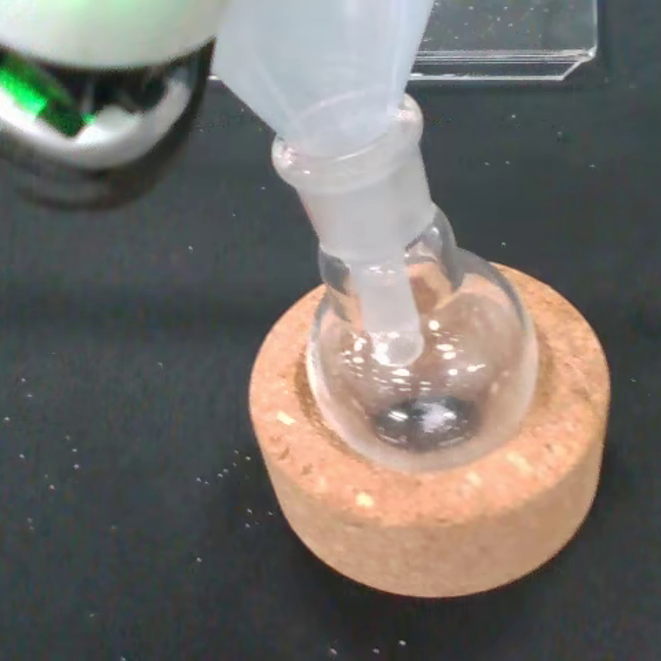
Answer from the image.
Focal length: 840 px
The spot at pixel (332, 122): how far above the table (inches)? 4.0 inches
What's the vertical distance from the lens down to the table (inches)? 6.7 inches
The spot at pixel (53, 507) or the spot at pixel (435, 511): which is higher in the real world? the spot at pixel (435, 511)
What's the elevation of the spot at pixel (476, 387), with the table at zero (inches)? 1.6 inches
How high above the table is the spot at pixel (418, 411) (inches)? 1.5 inches
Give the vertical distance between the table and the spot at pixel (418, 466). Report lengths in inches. 1.2 inches
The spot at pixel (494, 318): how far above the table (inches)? 1.9 inches
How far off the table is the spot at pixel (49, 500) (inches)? 0.0 inches
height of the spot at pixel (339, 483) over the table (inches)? 1.2 inches
